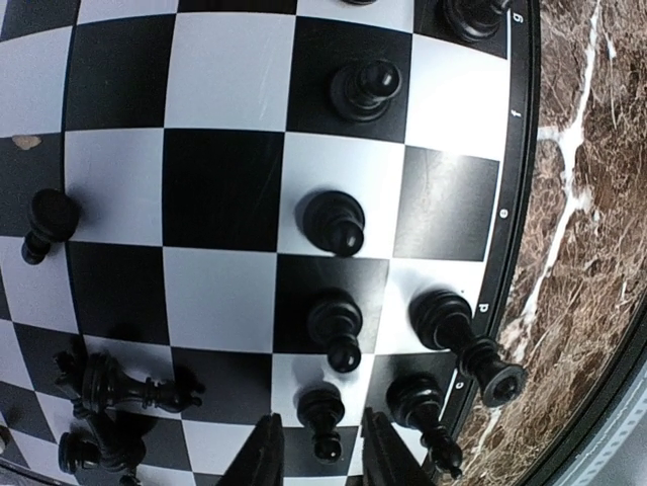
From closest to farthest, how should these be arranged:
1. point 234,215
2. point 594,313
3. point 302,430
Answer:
point 234,215 < point 302,430 < point 594,313

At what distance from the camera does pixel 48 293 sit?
0.088 meters

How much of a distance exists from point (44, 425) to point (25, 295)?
0.065 metres

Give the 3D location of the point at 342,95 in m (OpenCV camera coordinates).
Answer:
(0.006, -0.035, 0.077)

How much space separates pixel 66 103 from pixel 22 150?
2.1 centimetres

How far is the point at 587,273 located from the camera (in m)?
0.127

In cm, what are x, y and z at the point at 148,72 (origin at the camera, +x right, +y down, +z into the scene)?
(-4.3, -4.5, 7.5)

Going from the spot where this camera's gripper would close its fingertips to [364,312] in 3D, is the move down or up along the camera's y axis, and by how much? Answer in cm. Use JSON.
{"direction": "up", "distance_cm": 3.4}

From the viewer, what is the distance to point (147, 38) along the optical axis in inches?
2.87

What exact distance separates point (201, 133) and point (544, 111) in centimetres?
12.0

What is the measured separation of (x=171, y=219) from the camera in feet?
0.283

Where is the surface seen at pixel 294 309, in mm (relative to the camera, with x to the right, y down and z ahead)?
(-6, 18, 97)

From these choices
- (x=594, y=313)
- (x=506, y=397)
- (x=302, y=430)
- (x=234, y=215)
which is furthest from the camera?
(x=594, y=313)

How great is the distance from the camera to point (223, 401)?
0.341 ft

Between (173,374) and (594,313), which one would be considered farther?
(594,313)

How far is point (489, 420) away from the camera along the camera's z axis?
14.4 cm

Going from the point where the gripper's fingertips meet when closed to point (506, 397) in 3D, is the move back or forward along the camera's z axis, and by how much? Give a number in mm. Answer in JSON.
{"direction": "back", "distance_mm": 25}

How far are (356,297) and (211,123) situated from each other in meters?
0.061

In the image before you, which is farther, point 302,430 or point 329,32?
point 302,430

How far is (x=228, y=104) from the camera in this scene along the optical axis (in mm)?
80

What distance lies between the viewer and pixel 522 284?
0.406 feet

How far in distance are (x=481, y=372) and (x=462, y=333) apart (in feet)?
0.052

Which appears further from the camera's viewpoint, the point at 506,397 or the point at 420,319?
the point at 420,319

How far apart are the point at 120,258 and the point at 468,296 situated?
4.14 inches

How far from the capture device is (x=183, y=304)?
93 millimetres

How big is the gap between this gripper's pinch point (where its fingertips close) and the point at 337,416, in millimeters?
11

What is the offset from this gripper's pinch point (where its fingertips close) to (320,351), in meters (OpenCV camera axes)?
(-0.001, -0.022, 0.009)
